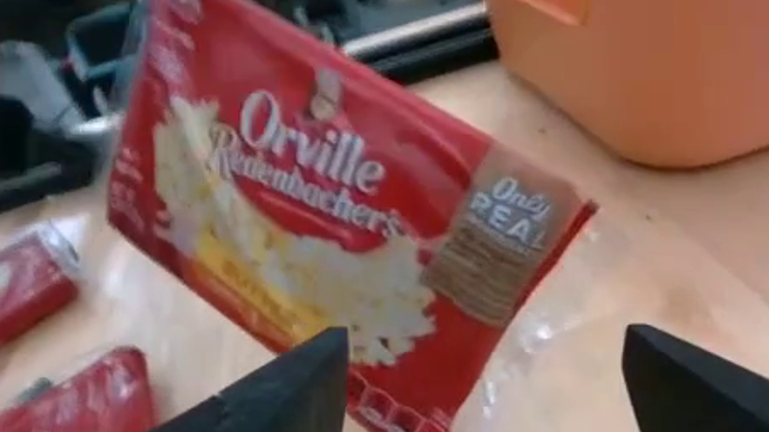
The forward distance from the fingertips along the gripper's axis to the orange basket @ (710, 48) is 14.4 cm.
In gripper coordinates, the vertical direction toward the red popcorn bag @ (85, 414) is down.
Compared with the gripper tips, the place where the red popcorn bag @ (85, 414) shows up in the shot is lower.
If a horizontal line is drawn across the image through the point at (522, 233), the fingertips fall below it.
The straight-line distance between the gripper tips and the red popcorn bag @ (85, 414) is 17.8 cm.
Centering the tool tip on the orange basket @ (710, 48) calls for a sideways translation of 10.3 cm to the right.
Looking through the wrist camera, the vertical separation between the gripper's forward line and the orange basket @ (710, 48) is 5.5 cm up.
